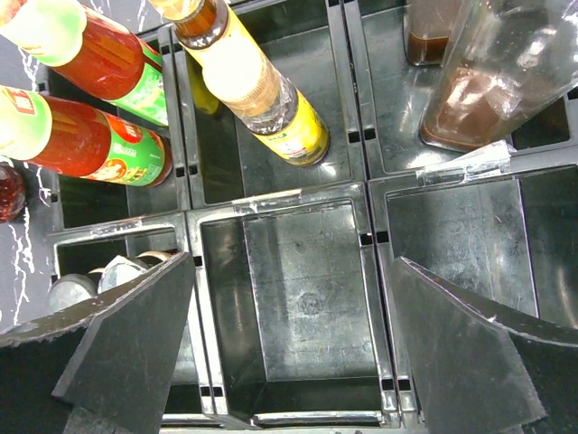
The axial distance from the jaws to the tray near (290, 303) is 0.06 m.
